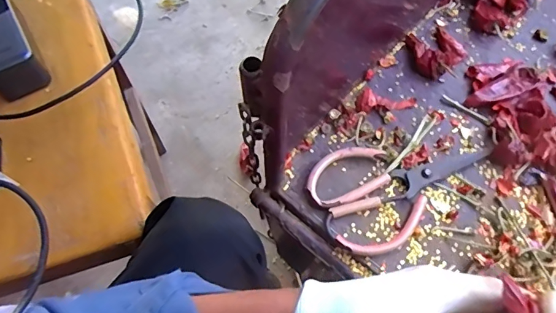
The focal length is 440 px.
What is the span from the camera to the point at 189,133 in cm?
97.5

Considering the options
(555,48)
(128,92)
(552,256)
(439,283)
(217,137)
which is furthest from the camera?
(217,137)

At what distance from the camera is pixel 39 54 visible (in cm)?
52.7

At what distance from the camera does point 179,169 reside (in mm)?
932

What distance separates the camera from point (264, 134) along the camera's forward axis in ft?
1.132

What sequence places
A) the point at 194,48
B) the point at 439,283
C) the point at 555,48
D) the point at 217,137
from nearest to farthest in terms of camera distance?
the point at 439,283
the point at 555,48
the point at 217,137
the point at 194,48

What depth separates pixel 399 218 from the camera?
0.426 metres

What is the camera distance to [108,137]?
47.3 centimetres

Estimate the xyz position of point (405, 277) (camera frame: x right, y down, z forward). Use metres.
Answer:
(0.082, 0.078, 0.284)

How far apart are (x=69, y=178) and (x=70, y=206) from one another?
0.032 metres

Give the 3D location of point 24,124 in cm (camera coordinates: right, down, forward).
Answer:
(-27.3, -3.4, 47.6)

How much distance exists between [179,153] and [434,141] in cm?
61.7

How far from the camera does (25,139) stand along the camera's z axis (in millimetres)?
472

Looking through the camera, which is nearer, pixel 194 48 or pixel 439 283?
pixel 439 283

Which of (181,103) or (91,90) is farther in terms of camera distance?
(181,103)

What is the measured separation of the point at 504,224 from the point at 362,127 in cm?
16.5

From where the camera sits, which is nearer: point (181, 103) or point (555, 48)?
point (555, 48)

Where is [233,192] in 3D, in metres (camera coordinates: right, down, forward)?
(-0.091, 0.073, 0.902)

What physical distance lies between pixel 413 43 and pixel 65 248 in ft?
1.430

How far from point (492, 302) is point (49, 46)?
52.9 centimetres

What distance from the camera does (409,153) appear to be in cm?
45.1

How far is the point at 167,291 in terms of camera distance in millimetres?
311

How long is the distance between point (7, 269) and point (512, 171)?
0.498 metres
